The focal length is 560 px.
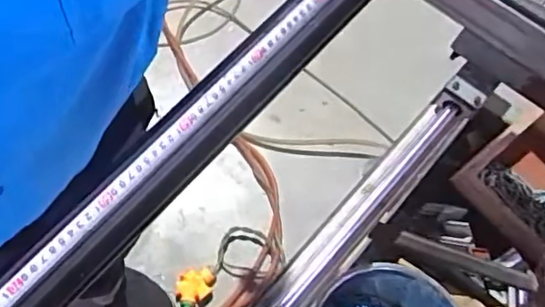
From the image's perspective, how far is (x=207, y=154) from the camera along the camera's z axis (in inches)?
22.60

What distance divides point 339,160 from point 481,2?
2.859ft

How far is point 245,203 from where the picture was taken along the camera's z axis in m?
1.518

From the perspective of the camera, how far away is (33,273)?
0.418 m

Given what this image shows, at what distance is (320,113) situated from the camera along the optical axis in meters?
1.644

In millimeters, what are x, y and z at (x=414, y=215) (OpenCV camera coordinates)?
(224, 104, 972)

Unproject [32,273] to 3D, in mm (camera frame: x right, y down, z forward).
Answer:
(-194, 97, 418)

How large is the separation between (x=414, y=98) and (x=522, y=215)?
63.3 cm

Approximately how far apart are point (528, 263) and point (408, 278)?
0.544ft

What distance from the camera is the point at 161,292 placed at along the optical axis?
135.6 centimetres

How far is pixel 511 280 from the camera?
2.785 ft

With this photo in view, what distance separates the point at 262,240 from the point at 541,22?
89.3 centimetres

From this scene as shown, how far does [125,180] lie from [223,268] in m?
0.990

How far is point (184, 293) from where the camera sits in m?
1.366

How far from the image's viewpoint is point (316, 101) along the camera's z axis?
1.652 meters

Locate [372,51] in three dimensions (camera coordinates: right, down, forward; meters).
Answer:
(0.253, -0.272, 1.577)

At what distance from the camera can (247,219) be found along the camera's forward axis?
4.897 ft
